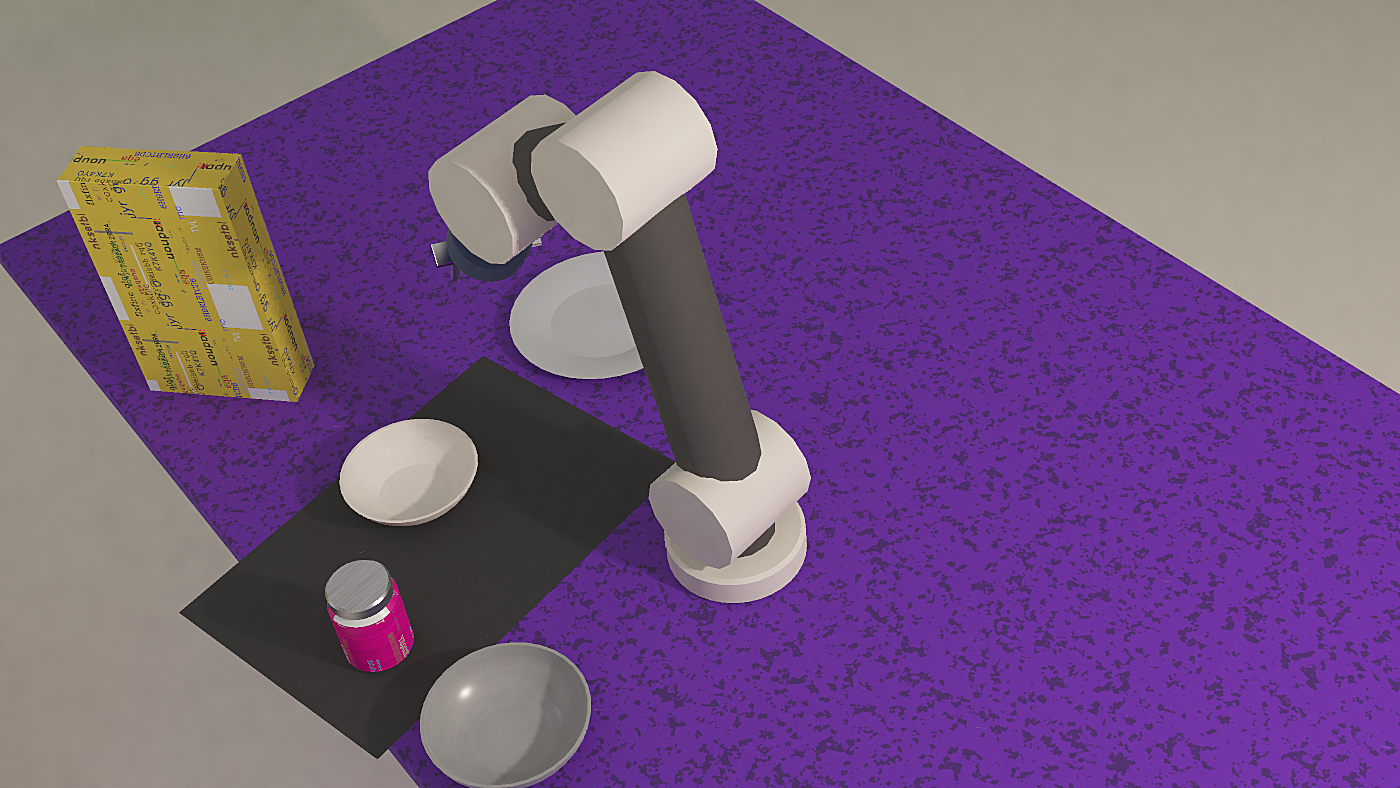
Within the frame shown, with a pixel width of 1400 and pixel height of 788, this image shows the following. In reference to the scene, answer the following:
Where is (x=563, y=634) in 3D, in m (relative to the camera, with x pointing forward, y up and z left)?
(1.622, -0.224, 0.127)

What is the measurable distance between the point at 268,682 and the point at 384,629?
121.6 centimetres

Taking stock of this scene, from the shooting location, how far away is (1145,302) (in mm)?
1861

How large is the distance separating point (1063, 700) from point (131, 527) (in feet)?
6.296

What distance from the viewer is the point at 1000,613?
1.594 meters

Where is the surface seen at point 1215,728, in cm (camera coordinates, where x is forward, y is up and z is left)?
(149.0, -28.6, -44.1)

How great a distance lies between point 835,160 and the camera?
2078 millimetres

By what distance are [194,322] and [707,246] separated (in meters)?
0.571

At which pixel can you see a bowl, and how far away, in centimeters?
(409, 472), 177.8 centimeters

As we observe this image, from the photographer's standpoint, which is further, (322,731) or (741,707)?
(322,731)

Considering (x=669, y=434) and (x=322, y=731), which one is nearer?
(x=669, y=434)

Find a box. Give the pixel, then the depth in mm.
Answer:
(189, 270), 1752 mm

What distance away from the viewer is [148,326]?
182.7cm

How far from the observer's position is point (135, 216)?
5.612 ft

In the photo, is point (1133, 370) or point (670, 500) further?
point (1133, 370)

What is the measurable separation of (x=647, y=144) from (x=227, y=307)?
2.041ft

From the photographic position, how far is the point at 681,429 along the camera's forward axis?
1525mm

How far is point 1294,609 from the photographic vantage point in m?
1.568

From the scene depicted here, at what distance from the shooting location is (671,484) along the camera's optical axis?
1561 millimetres
